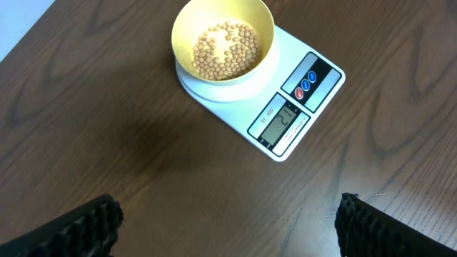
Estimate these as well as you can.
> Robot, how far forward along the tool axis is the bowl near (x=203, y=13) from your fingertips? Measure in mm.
256
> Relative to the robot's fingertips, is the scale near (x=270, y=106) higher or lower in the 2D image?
higher
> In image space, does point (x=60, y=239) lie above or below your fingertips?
below
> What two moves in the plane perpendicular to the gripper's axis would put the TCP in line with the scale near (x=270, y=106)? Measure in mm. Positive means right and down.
(+53, +36)
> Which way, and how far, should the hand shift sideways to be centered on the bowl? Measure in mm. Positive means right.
-33
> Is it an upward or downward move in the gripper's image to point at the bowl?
up
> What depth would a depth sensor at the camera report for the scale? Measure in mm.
303
